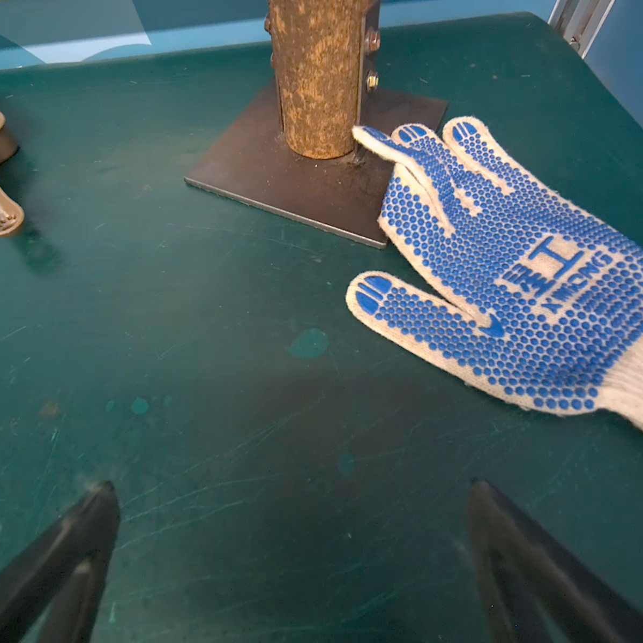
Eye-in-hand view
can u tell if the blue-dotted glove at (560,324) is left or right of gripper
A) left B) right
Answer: B) right
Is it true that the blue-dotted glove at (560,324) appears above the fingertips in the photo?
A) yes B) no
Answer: A) yes
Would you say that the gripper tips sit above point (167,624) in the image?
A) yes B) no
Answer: A) yes
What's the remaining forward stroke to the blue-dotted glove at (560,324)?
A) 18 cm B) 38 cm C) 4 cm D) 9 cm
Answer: D) 9 cm
